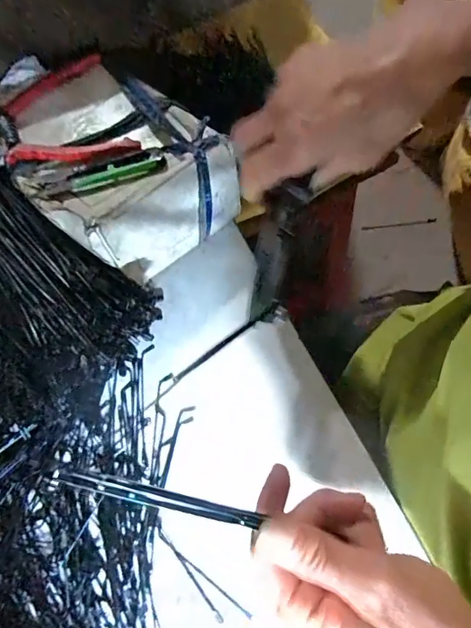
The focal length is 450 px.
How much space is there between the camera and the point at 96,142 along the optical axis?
363 millimetres

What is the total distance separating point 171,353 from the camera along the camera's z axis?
351mm

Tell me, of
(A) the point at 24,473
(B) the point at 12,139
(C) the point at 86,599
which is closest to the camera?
(C) the point at 86,599

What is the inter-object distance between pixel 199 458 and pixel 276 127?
0.223 meters

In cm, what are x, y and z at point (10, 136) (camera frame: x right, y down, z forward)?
(-17.3, -13.7, 36.4)

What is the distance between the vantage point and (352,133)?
0.249 metres

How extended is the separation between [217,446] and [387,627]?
166mm

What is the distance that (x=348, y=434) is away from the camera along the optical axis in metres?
0.325

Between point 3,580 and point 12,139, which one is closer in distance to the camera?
point 3,580

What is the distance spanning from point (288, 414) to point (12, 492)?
0.652ft

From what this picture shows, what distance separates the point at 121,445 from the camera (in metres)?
0.325

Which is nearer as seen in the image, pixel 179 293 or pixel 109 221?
pixel 109 221

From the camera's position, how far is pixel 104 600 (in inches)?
11.31

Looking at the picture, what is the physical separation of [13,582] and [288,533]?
0.205 meters

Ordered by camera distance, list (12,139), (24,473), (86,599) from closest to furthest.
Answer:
(86,599)
(24,473)
(12,139)

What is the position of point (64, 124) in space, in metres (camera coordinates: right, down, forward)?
(-0.135, -0.151, 0.373)

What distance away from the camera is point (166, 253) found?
1.193 feet

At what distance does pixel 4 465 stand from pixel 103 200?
200mm

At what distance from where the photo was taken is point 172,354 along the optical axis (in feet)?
1.150

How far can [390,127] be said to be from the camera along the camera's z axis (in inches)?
9.64

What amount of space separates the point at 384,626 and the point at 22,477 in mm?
251

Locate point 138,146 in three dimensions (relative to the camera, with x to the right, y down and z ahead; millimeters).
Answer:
(-74, -129, 356)

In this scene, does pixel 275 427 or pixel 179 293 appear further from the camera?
pixel 179 293
